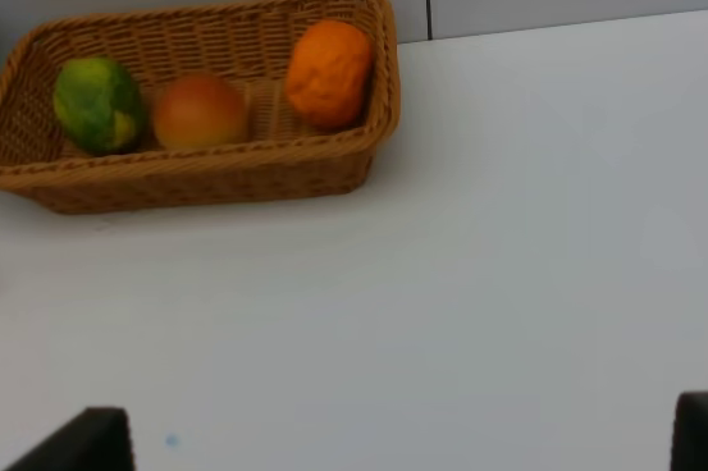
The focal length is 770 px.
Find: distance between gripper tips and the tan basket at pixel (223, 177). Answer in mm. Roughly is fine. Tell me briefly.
Close to 416 millimetres.
